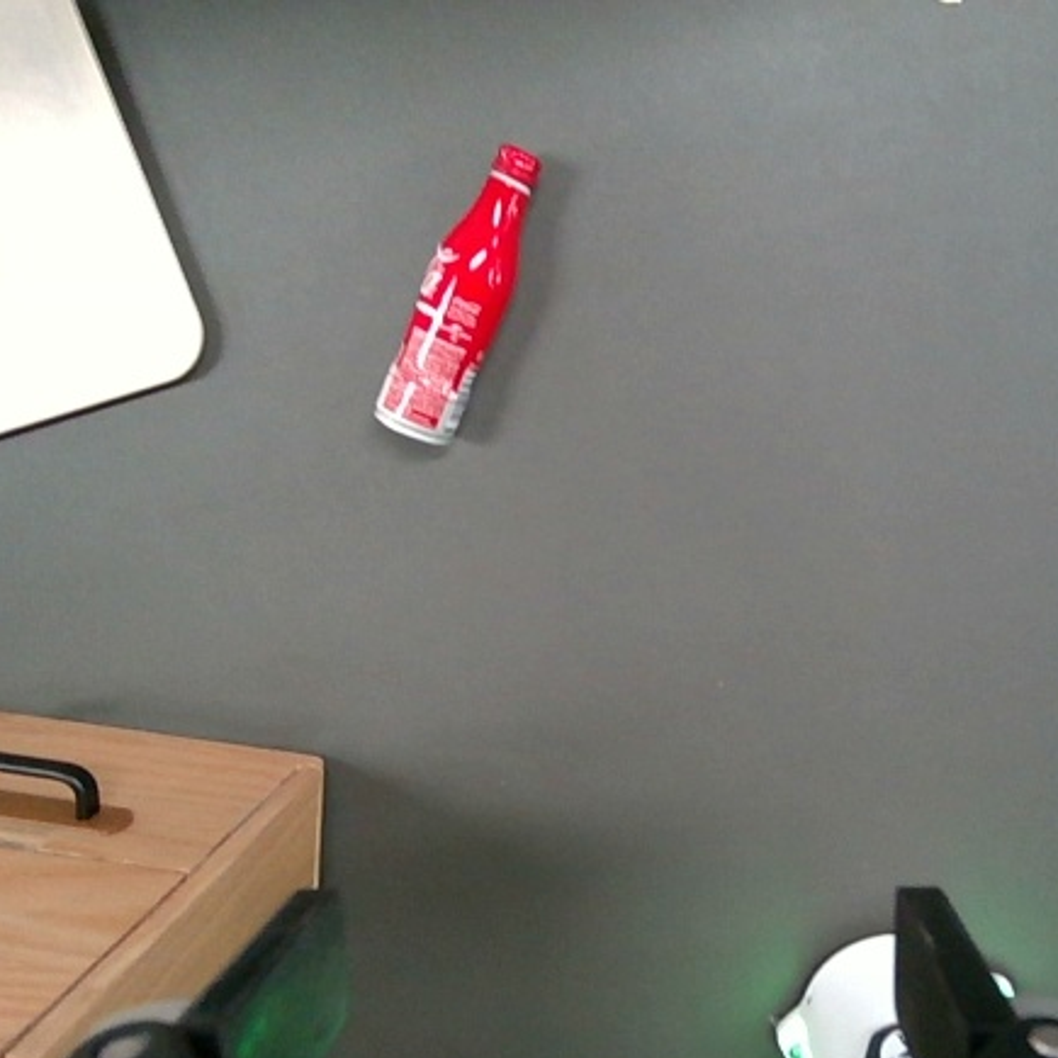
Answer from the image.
narrower than 10 cm, the bottle @ (470, 278)? -> Yes.
how long the bottle @ (470, 278) in real life
Reply in plain English. -> Roughly 19 cm.
Give the depth of the bottle @ (470, 278) relative to the camera. Reply in plain English. -> Its depth is about 57 cm.
